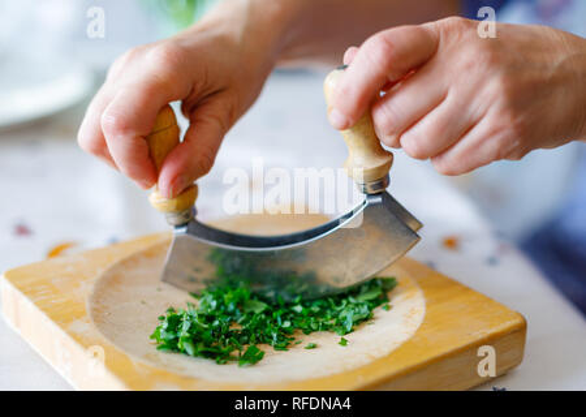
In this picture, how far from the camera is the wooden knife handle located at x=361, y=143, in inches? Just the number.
19.2

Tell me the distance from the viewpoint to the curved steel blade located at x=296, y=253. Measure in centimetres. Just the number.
54.0

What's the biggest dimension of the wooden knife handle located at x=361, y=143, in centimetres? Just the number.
6.0

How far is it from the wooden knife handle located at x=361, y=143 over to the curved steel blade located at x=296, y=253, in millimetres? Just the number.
85

